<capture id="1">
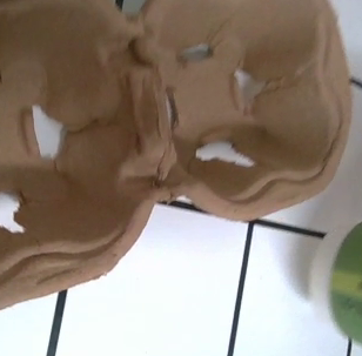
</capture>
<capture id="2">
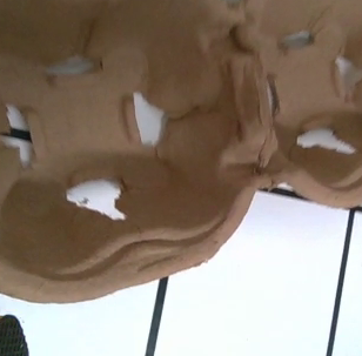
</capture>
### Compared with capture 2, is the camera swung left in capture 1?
no

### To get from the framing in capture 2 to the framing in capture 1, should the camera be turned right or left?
right

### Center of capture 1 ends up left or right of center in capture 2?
right

